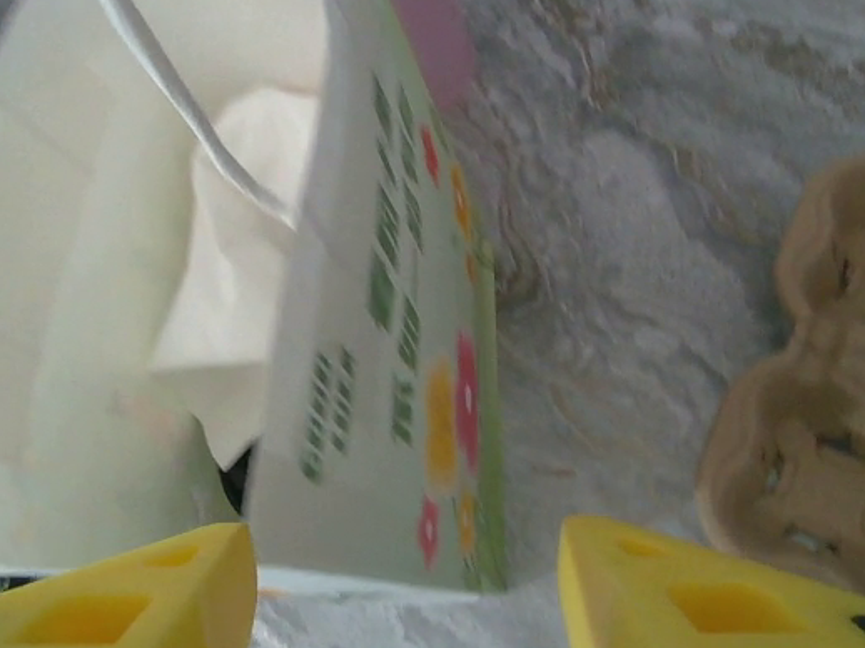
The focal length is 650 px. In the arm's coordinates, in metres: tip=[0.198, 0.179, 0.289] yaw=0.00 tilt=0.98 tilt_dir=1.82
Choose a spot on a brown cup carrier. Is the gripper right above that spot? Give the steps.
Brown cup carrier: at (815, 486)
Going straight down, the gripper lands at: (602, 617)
Offset right in the image ≈ 0.106 m
Offset up in the image ≈ 0.051 m
Image right, in the arm's axes = (cos(yaw), sin(yaw)) = (cos(0.00), sin(0.00)) = (1.000, 0.000)
Image up, in the arm's axes = (-sin(yaw), cos(yaw)) = (0.000, 1.000)
Move = offset right · image right + offset up · image up = 0.106 · (1.000, 0.000) + 0.051 · (0.000, 1.000) = (0.106, 0.051) m
New position = tip + move = (0.198, 0.179) + (0.106, 0.051) = (0.304, 0.230) m
Length of the move = √(0.106² + 0.051²) = 0.118 m
Lined up (within 0.02 m)? 0.118 ≥ 0.02, so no
